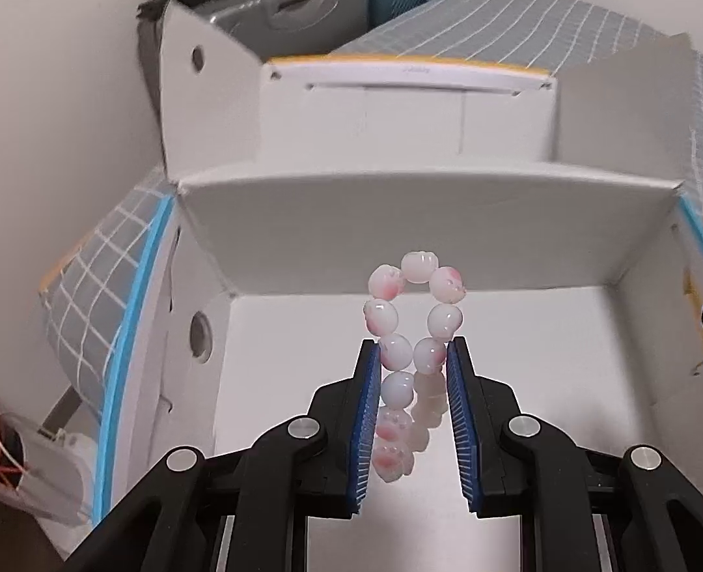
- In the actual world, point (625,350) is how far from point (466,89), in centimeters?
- 31.8cm
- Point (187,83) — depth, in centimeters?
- 22.9cm
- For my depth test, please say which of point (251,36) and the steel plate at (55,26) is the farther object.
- Not found
